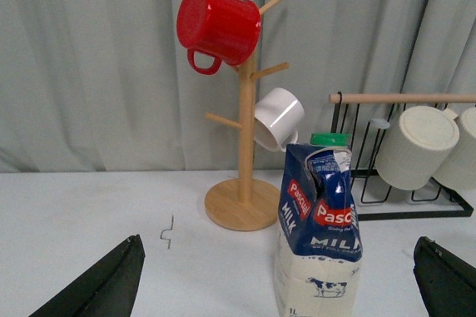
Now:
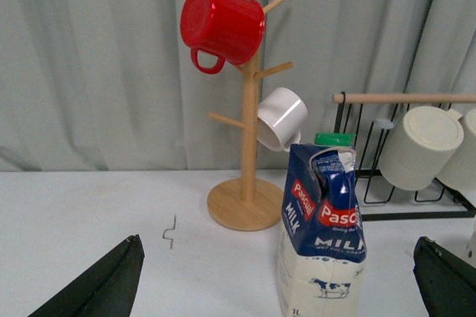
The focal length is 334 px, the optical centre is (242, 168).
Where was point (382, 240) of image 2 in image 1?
[379, 240]
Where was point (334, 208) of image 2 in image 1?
[330, 207]
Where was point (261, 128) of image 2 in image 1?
[258, 128]
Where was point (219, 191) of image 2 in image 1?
[216, 191]
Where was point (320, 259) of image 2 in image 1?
[316, 258]
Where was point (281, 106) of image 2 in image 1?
[278, 106]
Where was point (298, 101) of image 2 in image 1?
[295, 101]
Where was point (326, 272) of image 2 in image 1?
[322, 271]
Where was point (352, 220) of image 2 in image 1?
[347, 219]
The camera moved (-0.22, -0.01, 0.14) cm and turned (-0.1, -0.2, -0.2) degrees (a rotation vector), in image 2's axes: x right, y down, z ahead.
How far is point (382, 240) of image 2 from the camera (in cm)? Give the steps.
In image 1: (379, 240)
Lens distortion: small
Corrected for the turn = (379, 240) rotated by (0.1, 0.2, 0.2) degrees = (380, 240)
Parallax in x = 380 - 382 = -2 px, too small to triangulate
Depth by eye ~ 46.4 cm
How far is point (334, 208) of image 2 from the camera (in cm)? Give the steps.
In image 1: (330, 207)
Lens distortion: small
Corrected for the turn = (330, 207) rotated by (0.1, 0.2, 0.2) degrees = (331, 207)
Parallax in x = 331 - 334 = -3 px, too small to triangulate
Depth by eye ~ 24.8 cm
